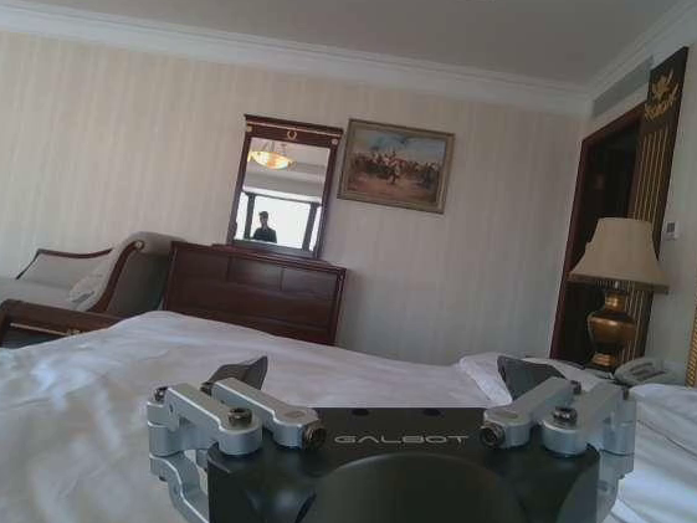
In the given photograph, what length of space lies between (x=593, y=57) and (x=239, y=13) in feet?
7.86

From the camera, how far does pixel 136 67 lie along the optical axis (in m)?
3.75

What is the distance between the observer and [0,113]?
378.3cm

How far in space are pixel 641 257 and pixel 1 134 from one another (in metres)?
4.42

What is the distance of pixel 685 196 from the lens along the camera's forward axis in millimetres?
2227

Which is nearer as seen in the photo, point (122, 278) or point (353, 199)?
point (122, 278)

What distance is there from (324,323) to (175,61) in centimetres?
234.5

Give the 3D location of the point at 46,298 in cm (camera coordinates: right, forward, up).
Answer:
(-189.7, 308.9, -23.4)

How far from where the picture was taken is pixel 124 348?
44.23 inches

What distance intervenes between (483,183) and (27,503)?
3.48 metres

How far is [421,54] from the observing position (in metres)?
3.46

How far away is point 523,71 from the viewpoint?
3463 millimetres

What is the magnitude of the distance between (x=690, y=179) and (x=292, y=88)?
8.751 ft

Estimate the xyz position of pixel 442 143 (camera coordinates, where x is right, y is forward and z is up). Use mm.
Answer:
(707, 3611, 884)

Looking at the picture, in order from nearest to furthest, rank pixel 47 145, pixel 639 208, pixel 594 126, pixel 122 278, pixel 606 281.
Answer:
1. pixel 606 281
2. pixel 639 208
3. pixel 122 278
4. pixel 594 126
5. pixel 47 145

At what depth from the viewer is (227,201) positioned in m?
3.68

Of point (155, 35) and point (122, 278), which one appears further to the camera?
point (155, 35)

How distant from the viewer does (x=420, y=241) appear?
3.61 m

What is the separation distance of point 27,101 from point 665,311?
14.786 ft

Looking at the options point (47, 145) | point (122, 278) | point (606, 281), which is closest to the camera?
point (606, 281)

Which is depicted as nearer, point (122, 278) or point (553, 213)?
point (122, 278)

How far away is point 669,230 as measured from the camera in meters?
2.31

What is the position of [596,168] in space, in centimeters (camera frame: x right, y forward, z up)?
(177.3, 340.2, 66.6)
